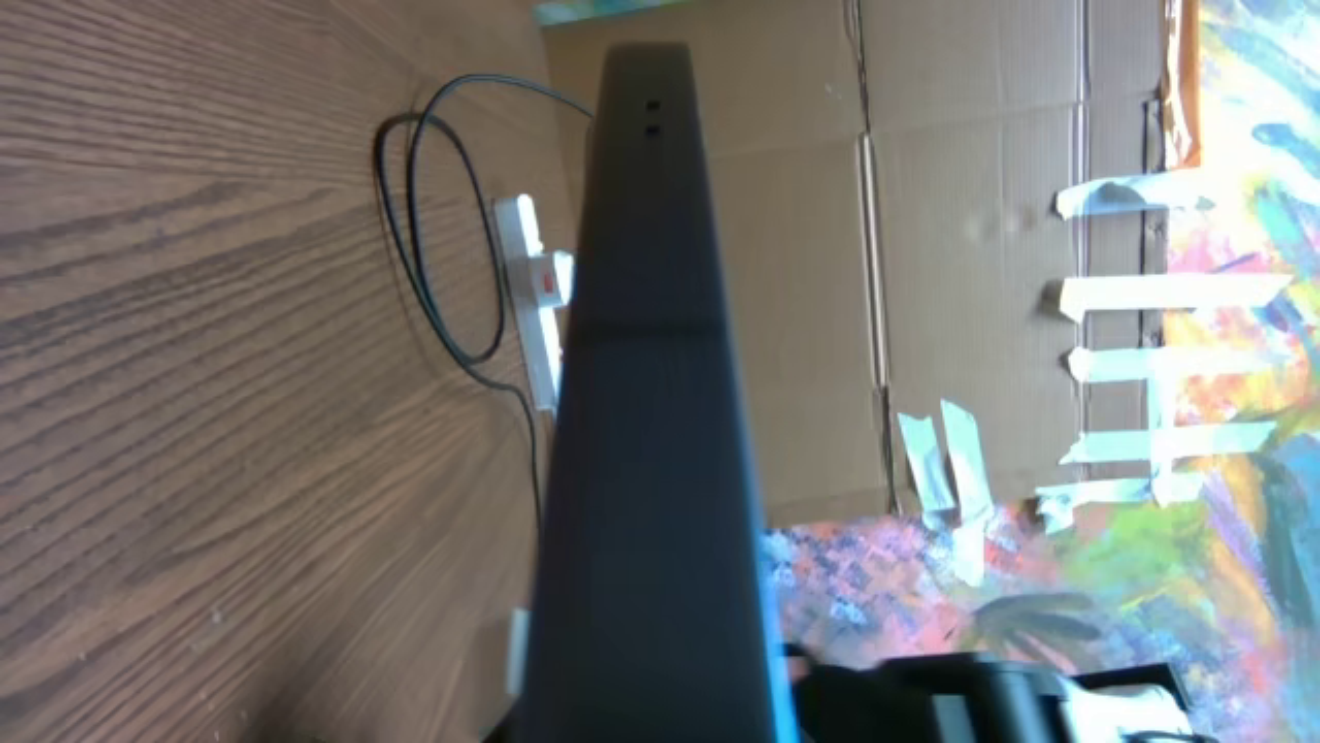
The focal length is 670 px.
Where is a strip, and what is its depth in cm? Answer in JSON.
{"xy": [1162, 444], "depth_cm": 107.7}
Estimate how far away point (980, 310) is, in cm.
103.1
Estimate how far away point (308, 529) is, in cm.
28.6
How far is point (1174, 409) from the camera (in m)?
1.062
